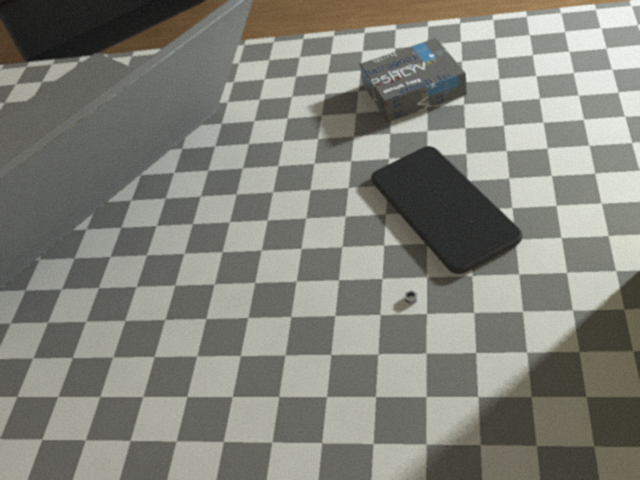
further back: the box at [413, 79] or the phone at [446, 209] = The box.
point [140, 25] behind point [10, 267] (depth) = 195.2 centimeters.
point [555, 60] distance from viewpoint = 75.8 centimeters.
more remote of point [142, 159] and the laptop at [105, 132] = Point [142, 159].
point [94, 172] distance from viewpoint = 64.4 centimeters.
